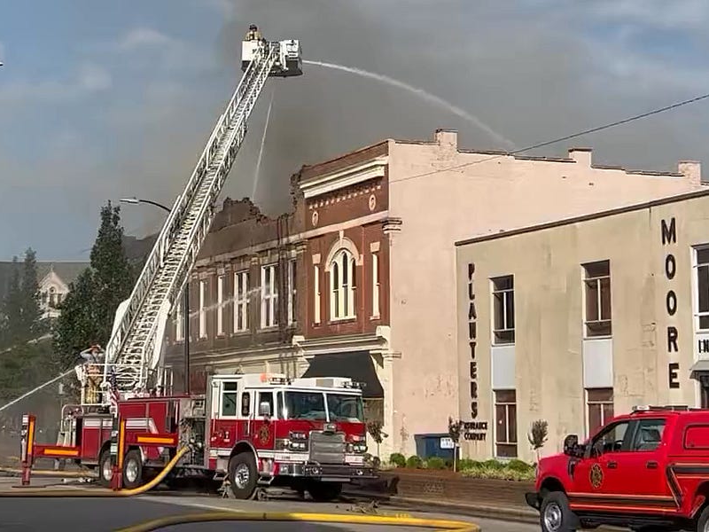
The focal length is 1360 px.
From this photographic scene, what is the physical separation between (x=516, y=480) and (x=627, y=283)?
5599mm

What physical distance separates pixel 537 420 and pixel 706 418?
17213mm

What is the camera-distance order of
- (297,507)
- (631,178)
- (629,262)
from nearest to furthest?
(297,507)
(629,262)
(631,178)

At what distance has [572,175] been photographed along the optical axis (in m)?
44.4

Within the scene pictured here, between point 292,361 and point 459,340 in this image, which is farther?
point 292,361

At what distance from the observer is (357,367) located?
41.7m

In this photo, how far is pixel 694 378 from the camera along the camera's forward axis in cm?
2949

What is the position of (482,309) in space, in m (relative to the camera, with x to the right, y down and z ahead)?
(3.45, 1.16, 36.75)

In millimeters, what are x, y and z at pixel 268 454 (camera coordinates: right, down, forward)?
(-1739, 3830, 27532)

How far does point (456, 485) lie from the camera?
1129 inches

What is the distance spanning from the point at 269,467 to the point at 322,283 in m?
17.6

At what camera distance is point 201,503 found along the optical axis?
86.1 ft

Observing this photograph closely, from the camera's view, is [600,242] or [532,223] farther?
[532,223]

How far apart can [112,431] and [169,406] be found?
7.96 ft

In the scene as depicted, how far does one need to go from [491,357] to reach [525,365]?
1701mm

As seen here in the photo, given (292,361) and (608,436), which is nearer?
(608,436)

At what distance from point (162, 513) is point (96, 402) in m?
12.1

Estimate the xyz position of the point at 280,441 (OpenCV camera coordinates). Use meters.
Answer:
(-1.50, 3.55, 27.48)

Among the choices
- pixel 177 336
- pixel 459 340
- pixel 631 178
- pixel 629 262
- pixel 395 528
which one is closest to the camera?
pixel 395 528

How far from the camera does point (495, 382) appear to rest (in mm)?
36046

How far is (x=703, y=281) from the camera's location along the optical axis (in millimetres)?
29593

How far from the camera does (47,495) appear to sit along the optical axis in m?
26.9

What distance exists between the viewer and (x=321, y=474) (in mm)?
27463
